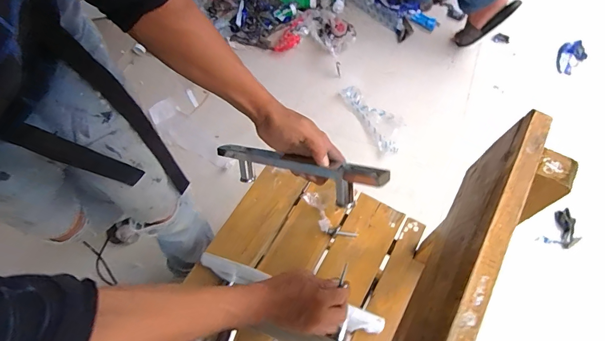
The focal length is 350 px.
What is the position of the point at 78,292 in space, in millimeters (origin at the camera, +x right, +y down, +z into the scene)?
(-235, 128, 368)

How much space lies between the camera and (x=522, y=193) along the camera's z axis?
0.994 feet

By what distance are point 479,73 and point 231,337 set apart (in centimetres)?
131.8

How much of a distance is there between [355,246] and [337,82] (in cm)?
86.9

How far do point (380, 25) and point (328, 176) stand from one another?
125.6 cm

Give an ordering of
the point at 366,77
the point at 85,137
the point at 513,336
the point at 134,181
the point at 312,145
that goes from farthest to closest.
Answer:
the point at 366,77
the point at 513,336
the point at 134,181
the point at 85,137
the point at 312,145

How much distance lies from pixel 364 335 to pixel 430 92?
3.252 feet

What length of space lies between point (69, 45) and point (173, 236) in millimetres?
410

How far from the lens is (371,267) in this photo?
2.164 feet

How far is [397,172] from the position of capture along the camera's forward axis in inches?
47.54

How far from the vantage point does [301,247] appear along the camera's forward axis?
2.166ft

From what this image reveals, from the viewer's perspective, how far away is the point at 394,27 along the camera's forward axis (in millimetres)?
1501

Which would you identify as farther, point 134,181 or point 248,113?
point 134,181

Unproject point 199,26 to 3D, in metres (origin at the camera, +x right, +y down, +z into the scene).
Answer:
(-0.127, -0.177, 0.429)

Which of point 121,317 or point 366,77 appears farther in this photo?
point 366,77

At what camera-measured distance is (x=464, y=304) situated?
26.3 cm

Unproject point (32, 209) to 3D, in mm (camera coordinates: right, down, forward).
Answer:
(-454, 65, 589)

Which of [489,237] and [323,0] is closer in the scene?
[489,237]

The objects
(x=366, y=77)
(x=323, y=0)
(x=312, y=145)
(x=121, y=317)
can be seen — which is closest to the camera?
(x=121, y=317)

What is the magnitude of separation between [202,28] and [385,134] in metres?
0.925

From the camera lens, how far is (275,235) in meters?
0.680

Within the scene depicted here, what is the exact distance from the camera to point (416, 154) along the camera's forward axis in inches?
47.38

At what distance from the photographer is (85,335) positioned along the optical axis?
1.127 feet
